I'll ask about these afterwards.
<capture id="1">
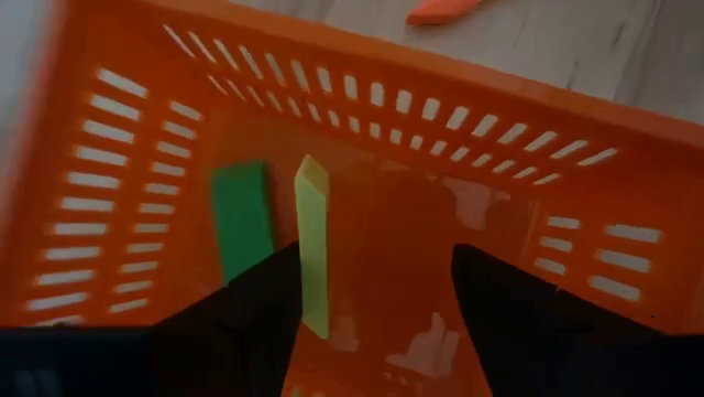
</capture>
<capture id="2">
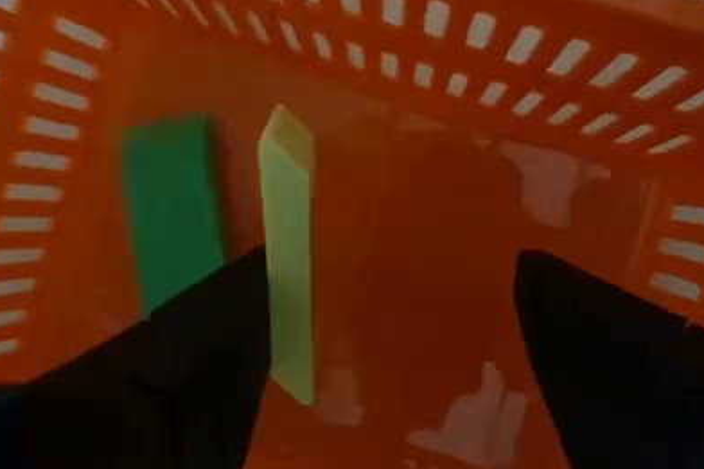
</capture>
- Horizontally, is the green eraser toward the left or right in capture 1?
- left
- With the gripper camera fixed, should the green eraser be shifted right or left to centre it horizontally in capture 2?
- right
